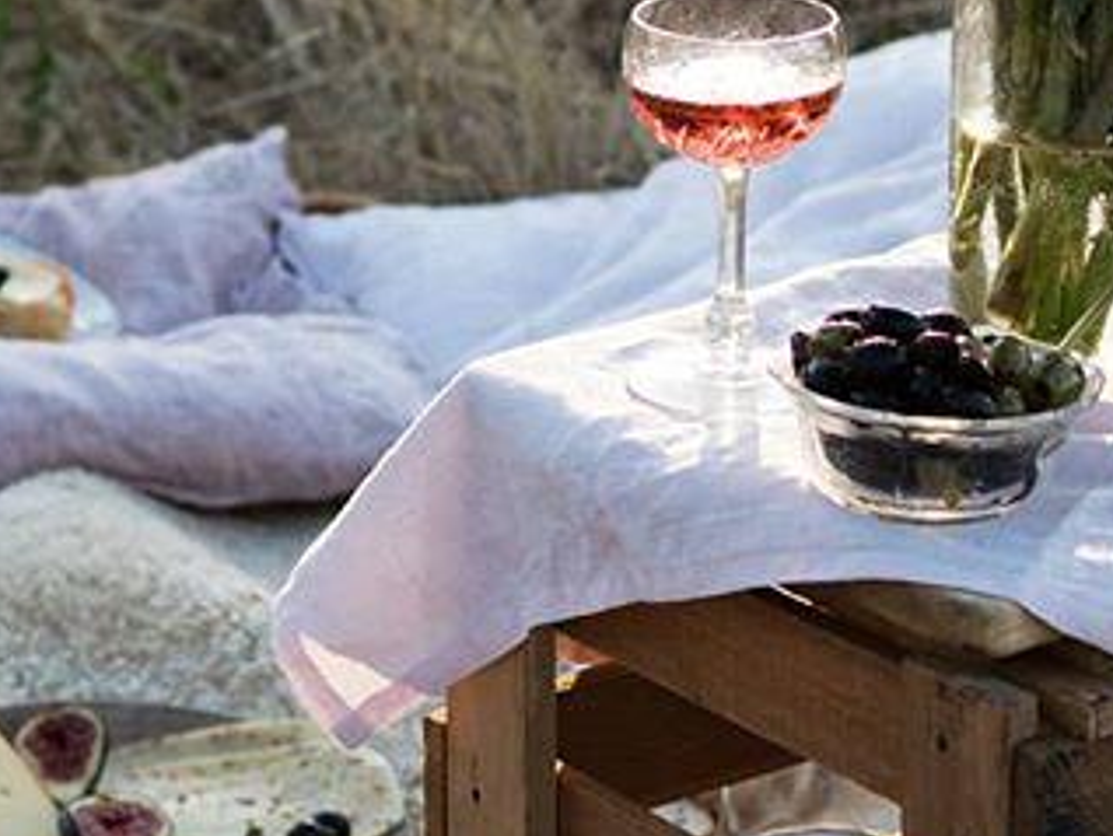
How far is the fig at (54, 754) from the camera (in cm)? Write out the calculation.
Endpoints: (59, 705), (60, 804)
True size ≈ 9.3 cm
Size in the image = √((60 - 59)² + (804 - 705)²) = 99 px
Focal length ≈ 3930 px
Depth = focal length × true size / size in the image = 3930 × 9.3 / 99 = 369.2 cm
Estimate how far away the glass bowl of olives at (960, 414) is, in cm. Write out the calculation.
Endpoints: (788, 390), (1097, 390)
True size ≈ 17.9 cm
Size in the image = 1097 - 788 = 309 px
Depth = focal length × true size / size in the image = 3930 × 17.9 / 309 = 227.7 cm
